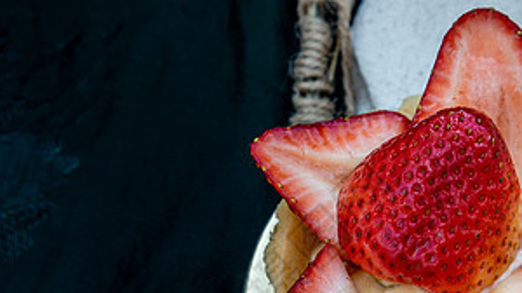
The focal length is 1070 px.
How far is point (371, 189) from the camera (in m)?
0.217
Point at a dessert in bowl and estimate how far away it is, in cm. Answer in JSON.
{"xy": [458, 265], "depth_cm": 21.3}
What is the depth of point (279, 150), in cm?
23.6
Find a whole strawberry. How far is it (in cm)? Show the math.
Location: (435, 206)
Opposite edges: (361, 267), (505, 147)
Size in pixels = sqrt((505 - 361)**2 + (267 - 147)**2) = 187 px
Actual size ~ 3.7 cm
Distance = focal length * actual size / size in pixels = 1070 * 3.7 / 187 = 21.2 cm
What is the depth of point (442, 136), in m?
0.208
